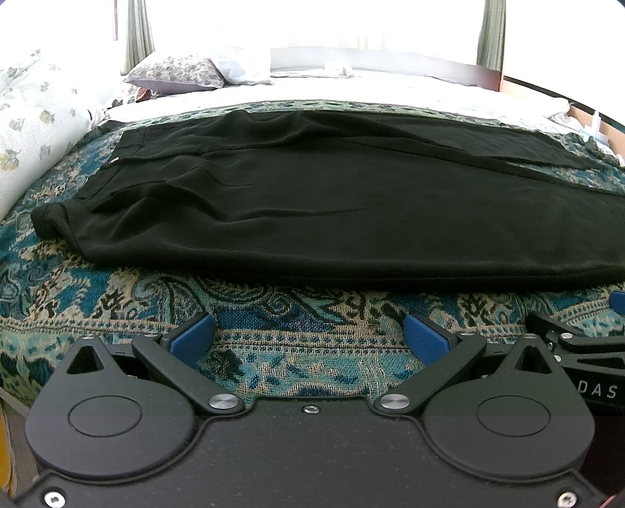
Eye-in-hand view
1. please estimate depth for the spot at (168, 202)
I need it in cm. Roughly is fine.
20 centimetres.
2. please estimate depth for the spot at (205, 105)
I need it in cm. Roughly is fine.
66 centimetres.
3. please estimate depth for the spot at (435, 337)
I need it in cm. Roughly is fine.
10 centimetres.
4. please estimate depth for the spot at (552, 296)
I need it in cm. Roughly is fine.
16 centimetres.
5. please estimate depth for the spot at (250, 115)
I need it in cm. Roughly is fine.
38 centimetres.
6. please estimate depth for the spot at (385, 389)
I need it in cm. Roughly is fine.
12 centimetres.
